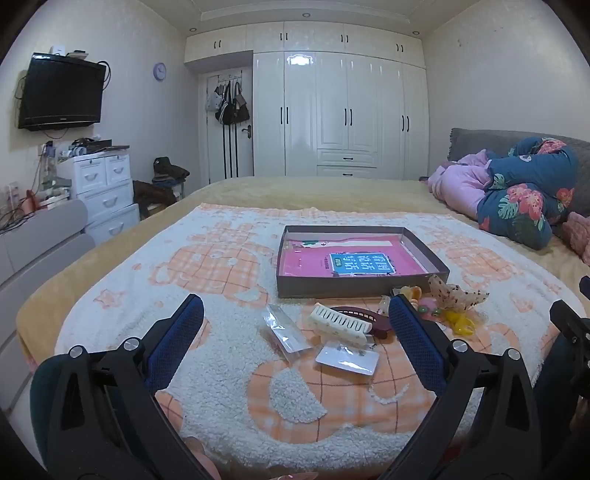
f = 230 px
- excess range of the spot at (295, 41) relative to the shallow grey box @ (363, 288): 1.81 metres.
- excess range of the spot at (291, 50) relative to the white card @ (349, 358): 1.99 metres.
- excess range of the spot at (267, 132) relative to the spot at (485, 245): 2.13 metres.
- excess range of the spot at (377, 69) relative to the white comb clip @ (340, 325): 2.03 metres.
